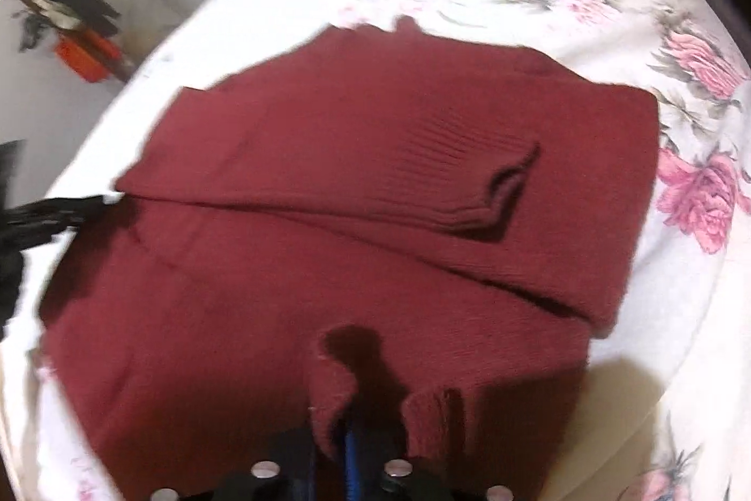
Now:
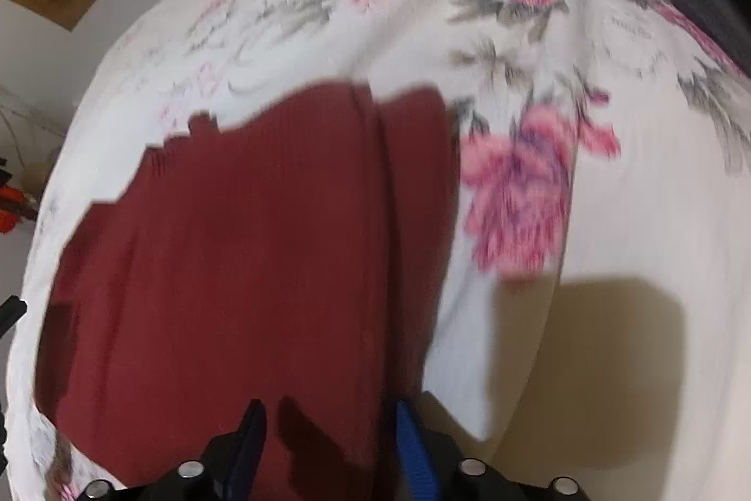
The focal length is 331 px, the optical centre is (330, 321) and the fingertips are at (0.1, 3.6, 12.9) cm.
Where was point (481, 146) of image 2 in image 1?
[673, 160]
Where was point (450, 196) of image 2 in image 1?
[650, 181]
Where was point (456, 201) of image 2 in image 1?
[652, 186]
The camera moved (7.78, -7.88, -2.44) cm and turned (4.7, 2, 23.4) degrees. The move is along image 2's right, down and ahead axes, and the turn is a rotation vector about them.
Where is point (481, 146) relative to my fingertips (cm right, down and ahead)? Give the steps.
Match in image 1: (673, 160)
Lens distortion: too large to triangulate
Depth by eye ≈ 13.6 cm
Right of the camera ≈ 7.6 cm
Down from the camera ≈ -8.8 cm
From the fingertips = (right, down, depth) - fingertips = (7.6, -8.8, 13.6) - (0.1, 3.6, 12.9) = (7.5, -12.4, 0.7) cm
Between the fingers? no
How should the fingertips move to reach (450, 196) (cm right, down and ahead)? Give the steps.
Match in image 1: (650, 181)
Lens distortion: too large to triangulate
Depth by eye ≈ 13.7 cm
Right of the camera ≈ 5.5 cm
Down from the camera ≈ -5.7 cm
From the fingertips = (right, down, depth) - fingertips = (5.5, -5.7, 13.7) - (0.1, 3.6, 12.9) = (5.4, -9.3, 0.8) cm
Between the fingers? no
